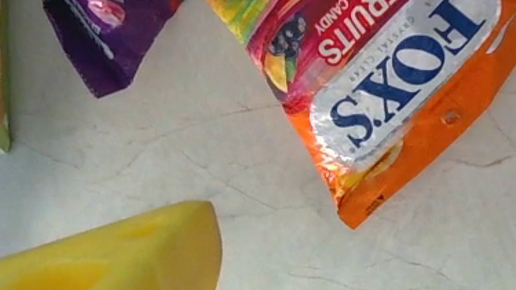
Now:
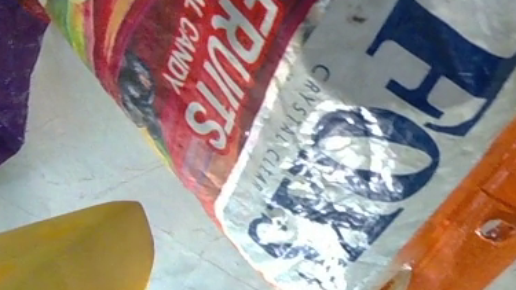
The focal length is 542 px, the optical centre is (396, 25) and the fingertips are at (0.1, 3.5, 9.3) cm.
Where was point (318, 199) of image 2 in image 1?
[383, 83]
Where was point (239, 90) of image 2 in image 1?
[363, 29]
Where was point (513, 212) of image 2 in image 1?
[459, 108]
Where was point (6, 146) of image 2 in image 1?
[119, 82]
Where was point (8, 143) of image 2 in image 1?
[121, 81]
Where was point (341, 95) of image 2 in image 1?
[416, 29]
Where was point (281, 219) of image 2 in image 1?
[356, 98]
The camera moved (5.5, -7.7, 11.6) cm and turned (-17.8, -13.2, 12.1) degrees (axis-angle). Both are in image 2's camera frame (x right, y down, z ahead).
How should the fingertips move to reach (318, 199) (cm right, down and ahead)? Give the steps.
Match in image 1: (383, 83)
Lens distortion: small
Corrected for the turn = (383, 83) rotated by (17.8, 13.2, -12.1) degrees = (505, -99)
Disparity in y = -99 - 199 = -298 px
Pixels from centre = -99 - 25 = -124 px
Depth = (focal length * move down - pixels from centre * move ahead) / disparity = (542 * (-7.7) - (-124) * 11.6) / (-298) = (-4173.4 - (-1438.4)) / (-298) = -2735 / (-298) = 9.2 cm
Right of the camera = (x - centre x) * depth / focal length = (318 - 396) * 9.2 / 542 = -1.3 cm
Down from the camera = (y - centre y) * depth / focal length = (199 - 25) * 9.2 / 542 = 3.0 cm
From the fingertips = (right, down, depth) - fingertips = (-1.3, 3.0, 9.2) - (0.1, 3.5, 9.3) = (-1.4, -0.5, -0.1) cm
Between the fingers? yes
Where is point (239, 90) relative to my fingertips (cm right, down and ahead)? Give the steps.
Match in image 1: (363, 29)
Lens distortion: small
Corrected for the turn = (363, 29) rotated by (17.8, 13.2, -12.1) degrees = (473, -152)
Disparity in y = -152 - 90 = -242 px
Pixels from centre = -152 - 25 = -177 px
Depth = (focal length * move down - pixels from centre * move ahead) / disparity = (542 * (-7.7) - (-177) * 11.6) / (-242) = (-4173.4 - (-2053.2)) / (-242) = -2120.2 / (-242) = 8.8 cm
Right of the camera = (x - centre x) * depth / focal length = (239 - 396) * 8.8 / 542 = -2.5 cm
Down from the camera = (y - centre y) * depth / focal length = (90 - 25) * 8.8 / 542 = 1.1 cm
From the fingertips = (right, down, depth) - fingertips = (-2.5, 1.1, 8.8) - (0.1, 3.5, 9.3) = (-2.6, -2.4, -0.5) cm
Between the fingers? no
